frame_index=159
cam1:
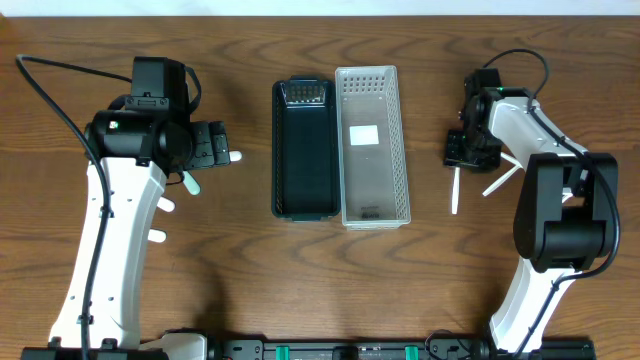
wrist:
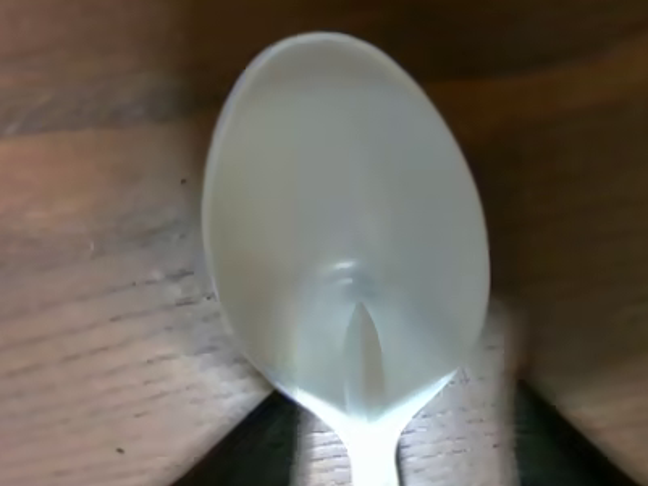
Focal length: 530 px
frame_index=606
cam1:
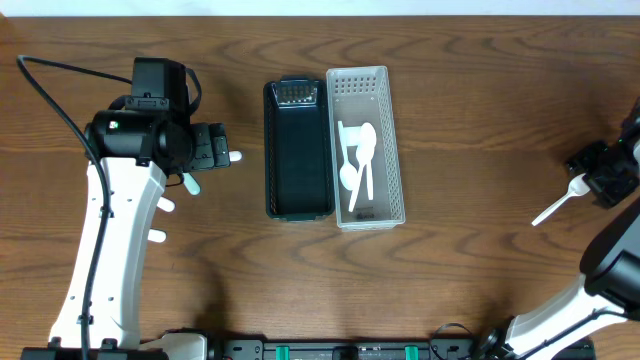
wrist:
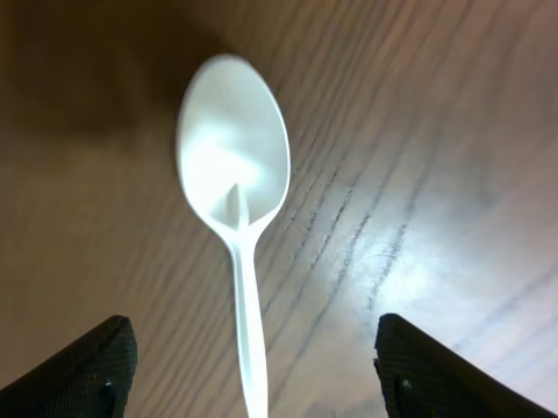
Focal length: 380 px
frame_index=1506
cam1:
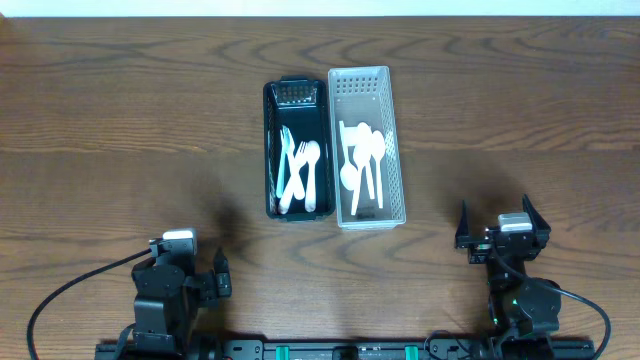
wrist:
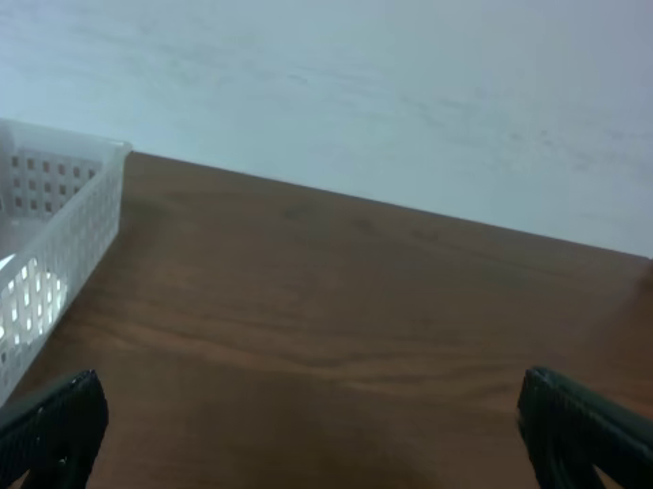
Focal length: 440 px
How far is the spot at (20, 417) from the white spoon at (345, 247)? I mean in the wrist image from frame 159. 7.3 cm
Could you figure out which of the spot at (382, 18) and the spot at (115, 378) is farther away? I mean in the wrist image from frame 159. the spot at (115, 378)
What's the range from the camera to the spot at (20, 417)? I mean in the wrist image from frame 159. 10.6 cm
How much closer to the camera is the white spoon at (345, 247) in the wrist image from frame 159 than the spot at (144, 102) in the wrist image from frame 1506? 48.5 cm
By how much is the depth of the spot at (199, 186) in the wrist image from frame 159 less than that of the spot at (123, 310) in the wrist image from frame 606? 7.7 cm
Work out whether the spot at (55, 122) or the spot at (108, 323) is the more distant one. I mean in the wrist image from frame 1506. the spot at (55, 122)
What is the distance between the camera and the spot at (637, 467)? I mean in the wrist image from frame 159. 9.8 cm
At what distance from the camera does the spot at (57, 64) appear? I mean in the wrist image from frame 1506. 53.6 cm
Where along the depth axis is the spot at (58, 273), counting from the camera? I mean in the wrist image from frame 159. 8.9 cm
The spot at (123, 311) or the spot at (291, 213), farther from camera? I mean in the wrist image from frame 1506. the spot at (291, 213)
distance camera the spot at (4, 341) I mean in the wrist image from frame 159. 9.7 cm
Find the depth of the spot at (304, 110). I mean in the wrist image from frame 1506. 57.4 cm
